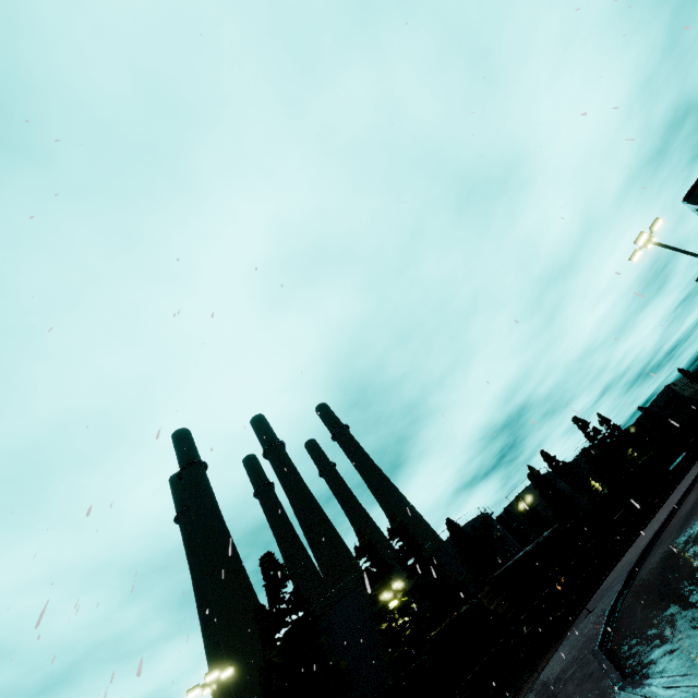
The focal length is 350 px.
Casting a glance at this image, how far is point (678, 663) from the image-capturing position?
28.1 ft

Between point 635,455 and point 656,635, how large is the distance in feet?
259

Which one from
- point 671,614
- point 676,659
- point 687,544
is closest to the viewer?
point 676,659

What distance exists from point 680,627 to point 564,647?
13686 mm

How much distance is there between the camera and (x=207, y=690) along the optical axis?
65.4 ft

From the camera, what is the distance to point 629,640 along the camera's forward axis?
1296 cm

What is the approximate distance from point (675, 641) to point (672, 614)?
8.44 ft

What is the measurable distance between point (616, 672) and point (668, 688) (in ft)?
13.7

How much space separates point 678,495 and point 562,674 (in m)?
29.0

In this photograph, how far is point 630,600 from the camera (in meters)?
17.9

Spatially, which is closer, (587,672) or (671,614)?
(671,614)

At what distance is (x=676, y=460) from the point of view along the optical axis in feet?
172

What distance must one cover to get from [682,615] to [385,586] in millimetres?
27127

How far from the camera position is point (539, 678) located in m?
18.8

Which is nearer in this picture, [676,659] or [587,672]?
[676,659]

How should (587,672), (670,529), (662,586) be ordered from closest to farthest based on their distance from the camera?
(587,672)
(662,586)
(670,529)

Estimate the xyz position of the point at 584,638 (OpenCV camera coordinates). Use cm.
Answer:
(1200, 1478, 1781)

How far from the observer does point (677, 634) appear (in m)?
10.0

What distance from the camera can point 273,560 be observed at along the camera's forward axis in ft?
114

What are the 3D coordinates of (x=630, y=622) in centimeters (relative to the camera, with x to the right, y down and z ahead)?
(1193, 1156, 1477)

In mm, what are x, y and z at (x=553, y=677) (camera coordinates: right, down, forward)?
(9595, 15428, 16375)

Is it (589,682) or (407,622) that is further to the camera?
(407,622)

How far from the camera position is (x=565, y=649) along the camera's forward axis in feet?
63.7
